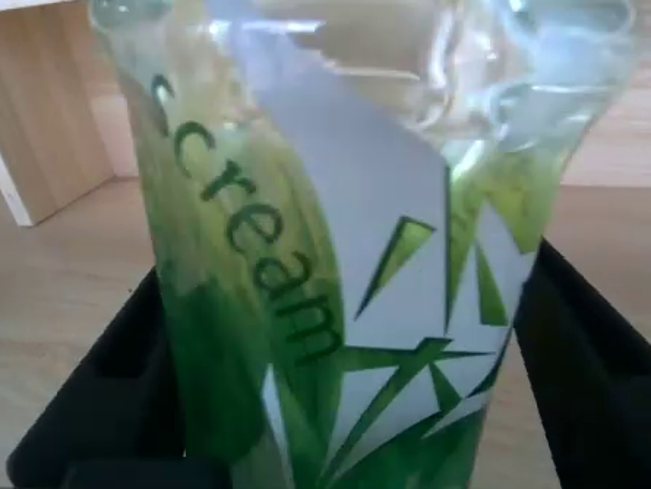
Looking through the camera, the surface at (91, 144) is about 17.4 inches away.
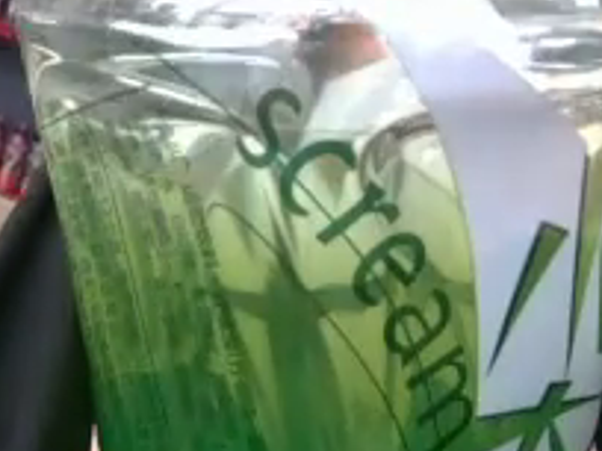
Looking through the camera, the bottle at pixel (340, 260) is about 3.1 inches away.
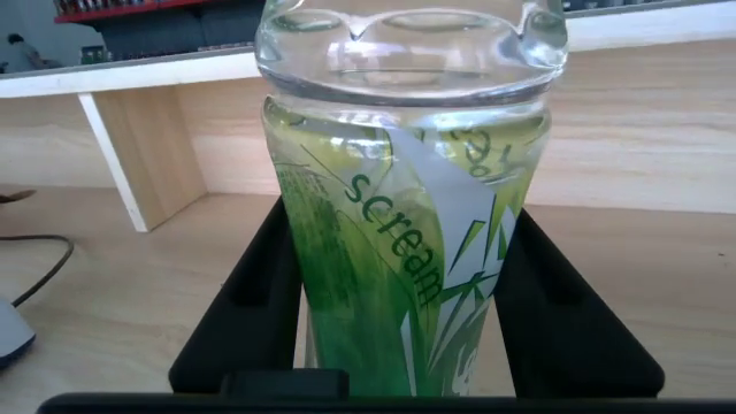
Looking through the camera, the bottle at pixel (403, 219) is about 3.0 inches away.
